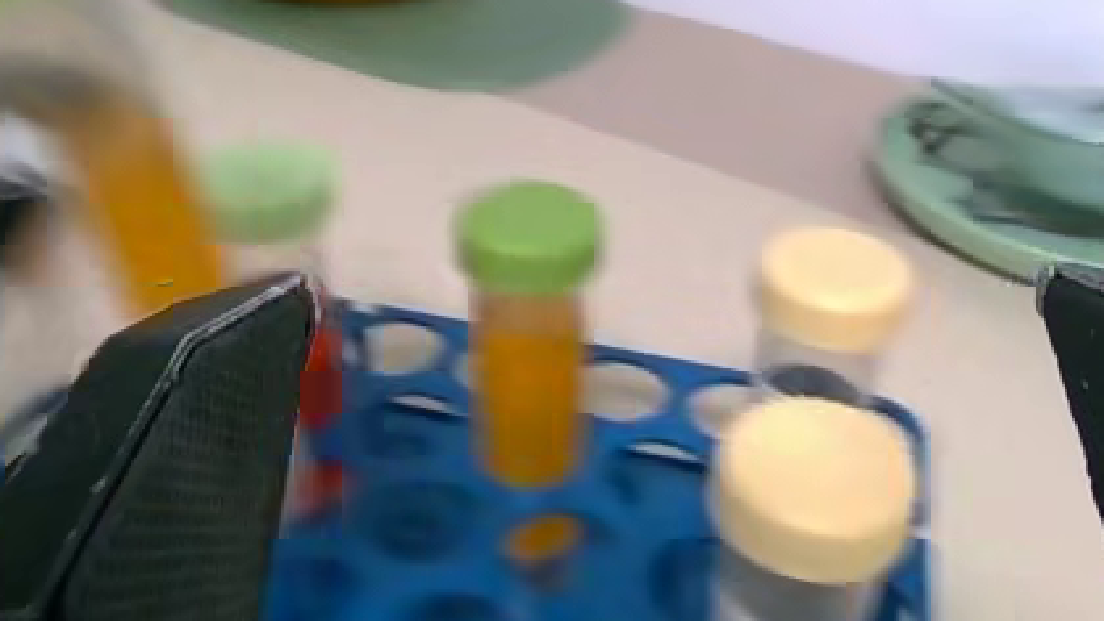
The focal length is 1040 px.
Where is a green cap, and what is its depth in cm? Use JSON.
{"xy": [527, 238], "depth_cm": 23.5}
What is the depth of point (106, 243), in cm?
16.8
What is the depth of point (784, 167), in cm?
53.0
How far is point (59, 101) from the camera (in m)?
0.15
